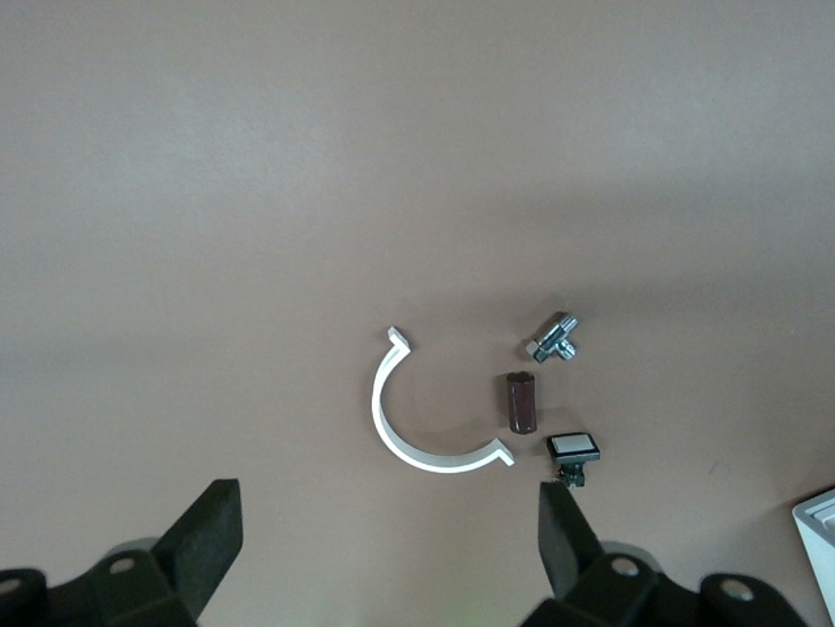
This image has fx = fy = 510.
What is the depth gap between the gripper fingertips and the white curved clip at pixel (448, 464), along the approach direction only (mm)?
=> Close to 387 mm.
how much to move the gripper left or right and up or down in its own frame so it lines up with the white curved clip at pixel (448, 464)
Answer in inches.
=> You'd move 1.5 in right and 5.2 in down.
